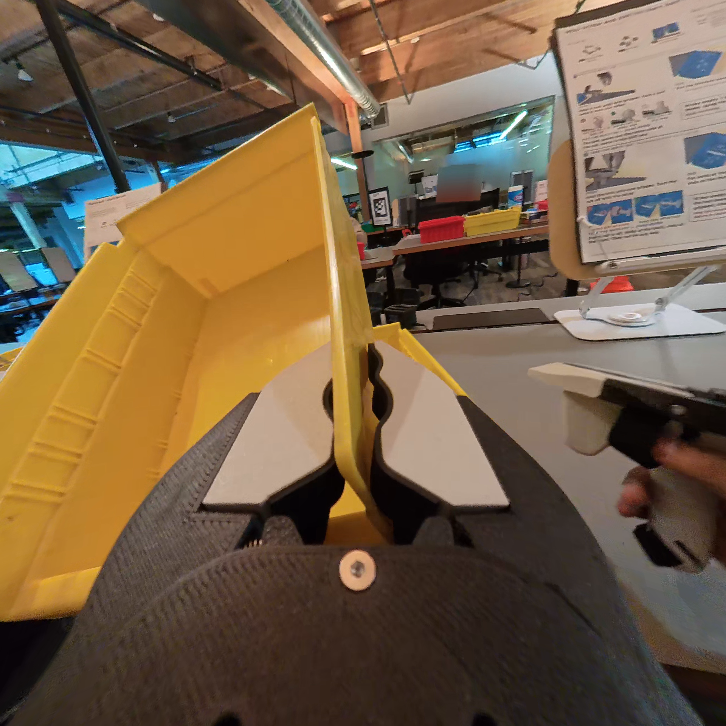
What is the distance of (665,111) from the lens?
47.3 centimetres

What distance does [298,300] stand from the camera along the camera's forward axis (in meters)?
0.277

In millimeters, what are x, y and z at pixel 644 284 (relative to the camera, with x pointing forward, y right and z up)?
(2751, 2539, 709)

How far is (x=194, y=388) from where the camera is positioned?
10.36 inches

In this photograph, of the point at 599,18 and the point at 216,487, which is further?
the point at 599,18

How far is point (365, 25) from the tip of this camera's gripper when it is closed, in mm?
6237

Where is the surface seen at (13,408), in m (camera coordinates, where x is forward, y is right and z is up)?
(0.173, -0.199, -0.026)

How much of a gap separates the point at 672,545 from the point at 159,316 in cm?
41.2

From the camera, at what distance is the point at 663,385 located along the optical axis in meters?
0.213

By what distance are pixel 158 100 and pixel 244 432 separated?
7.294 meters

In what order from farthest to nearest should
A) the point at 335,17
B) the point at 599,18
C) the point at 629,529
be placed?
the point at 335,17 > the point at 599,18 > the point at 629,529

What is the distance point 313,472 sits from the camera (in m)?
0.070

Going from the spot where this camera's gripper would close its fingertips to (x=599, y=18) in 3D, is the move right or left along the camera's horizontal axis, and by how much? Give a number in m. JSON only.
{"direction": "right", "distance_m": 0.409}

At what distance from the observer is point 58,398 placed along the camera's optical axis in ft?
0.633

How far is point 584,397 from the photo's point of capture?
21.5 centimetres

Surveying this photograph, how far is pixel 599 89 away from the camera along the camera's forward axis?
50.4cm

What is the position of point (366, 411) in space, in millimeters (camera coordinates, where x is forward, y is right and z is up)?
(112, 1, -18)

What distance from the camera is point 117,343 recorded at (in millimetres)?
236

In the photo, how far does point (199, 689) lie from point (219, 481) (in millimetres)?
35

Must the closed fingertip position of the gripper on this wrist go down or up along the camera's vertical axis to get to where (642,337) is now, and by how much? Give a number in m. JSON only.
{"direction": "up", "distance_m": 0.035}

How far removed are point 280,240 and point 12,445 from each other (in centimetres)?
24.2

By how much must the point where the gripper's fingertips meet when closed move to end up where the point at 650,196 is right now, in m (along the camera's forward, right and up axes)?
(0.330, 0.449, 0.250)

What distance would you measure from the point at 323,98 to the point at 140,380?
246.46 inches

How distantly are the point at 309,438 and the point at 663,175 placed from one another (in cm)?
69.0

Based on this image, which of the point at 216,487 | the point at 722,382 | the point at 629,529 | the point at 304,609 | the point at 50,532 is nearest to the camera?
the point at 304,609
